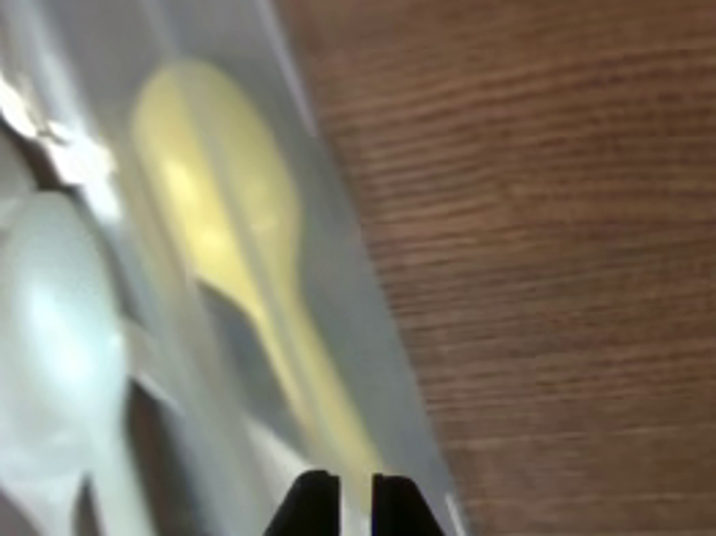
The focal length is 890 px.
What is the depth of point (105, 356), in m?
0.204
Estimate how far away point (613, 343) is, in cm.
18.3
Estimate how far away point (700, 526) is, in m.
0.185
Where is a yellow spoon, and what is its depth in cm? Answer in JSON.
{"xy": [192, 105], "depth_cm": 19.8}
